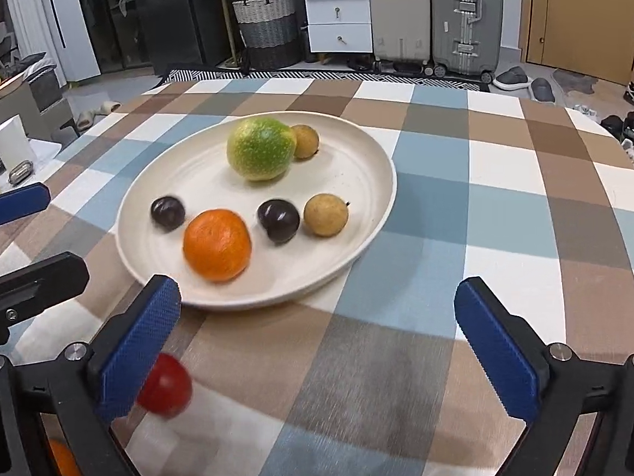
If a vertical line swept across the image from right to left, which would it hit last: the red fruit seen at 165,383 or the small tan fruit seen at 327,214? the red fruit
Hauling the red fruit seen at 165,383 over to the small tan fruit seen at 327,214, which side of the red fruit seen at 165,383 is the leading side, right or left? right
